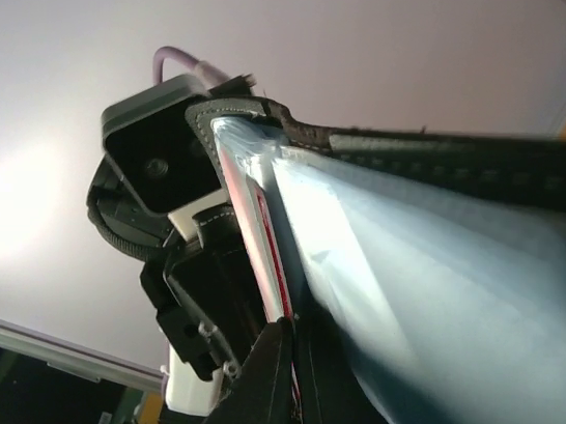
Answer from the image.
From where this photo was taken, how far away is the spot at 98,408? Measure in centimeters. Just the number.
87.3
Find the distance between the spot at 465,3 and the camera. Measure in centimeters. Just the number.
68.7
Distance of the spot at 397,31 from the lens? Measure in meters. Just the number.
0.687
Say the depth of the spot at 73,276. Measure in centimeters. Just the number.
75.1
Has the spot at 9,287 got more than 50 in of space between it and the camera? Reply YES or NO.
NO
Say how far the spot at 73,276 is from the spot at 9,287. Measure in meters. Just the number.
0.112
